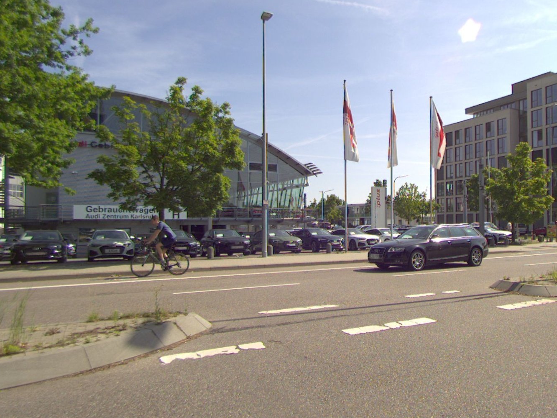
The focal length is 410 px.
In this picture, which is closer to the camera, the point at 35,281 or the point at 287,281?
the point at 287,281

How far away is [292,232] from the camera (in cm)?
2286

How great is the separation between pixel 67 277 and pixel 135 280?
8.86ft

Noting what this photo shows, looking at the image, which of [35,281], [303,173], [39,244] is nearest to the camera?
[35,281]

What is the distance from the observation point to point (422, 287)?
8.28 metres

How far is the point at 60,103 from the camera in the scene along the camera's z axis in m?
15.5

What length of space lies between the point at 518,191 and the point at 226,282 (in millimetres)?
24980

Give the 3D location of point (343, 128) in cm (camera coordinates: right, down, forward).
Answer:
(343, -404, 2134)

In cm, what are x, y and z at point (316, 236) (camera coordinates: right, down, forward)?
(219, 148, 2302)

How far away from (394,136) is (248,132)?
1855 centimetres

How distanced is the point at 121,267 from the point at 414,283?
9268 mm

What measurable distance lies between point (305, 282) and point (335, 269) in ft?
9.83

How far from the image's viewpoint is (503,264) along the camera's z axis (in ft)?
42.1

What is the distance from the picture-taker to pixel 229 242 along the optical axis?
810 inches

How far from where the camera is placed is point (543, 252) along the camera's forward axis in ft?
58.2

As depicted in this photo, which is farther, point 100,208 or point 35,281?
point 100,208

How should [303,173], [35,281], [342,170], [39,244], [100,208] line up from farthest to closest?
[303,173] > [100,208] > [342,170] > [39,244] > [35,281]

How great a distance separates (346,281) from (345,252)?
9198 mm

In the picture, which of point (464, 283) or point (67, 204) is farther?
point (67, 204)

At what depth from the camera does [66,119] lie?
618 inches

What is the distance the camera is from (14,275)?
12.6 metres

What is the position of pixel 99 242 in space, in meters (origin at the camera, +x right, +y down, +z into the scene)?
(-7.43, 1.34, 18.35)

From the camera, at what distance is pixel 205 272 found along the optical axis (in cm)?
1300
